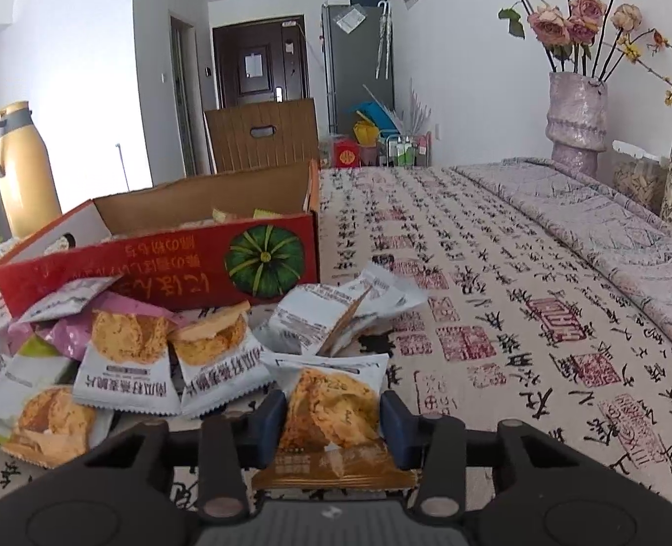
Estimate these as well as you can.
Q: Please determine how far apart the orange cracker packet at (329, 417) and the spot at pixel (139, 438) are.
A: About 0.063 m
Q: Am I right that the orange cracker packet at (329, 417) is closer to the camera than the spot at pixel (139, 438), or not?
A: No
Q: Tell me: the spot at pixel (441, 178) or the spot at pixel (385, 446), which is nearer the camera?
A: The spot at pixel (385, 446)
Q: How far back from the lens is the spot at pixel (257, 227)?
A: About 0.248 m
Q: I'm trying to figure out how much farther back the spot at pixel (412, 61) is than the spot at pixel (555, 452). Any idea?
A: About 2.068 m
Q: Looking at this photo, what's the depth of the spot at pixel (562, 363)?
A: About 0.195 m
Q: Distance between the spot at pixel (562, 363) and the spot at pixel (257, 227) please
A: About 0.220 m
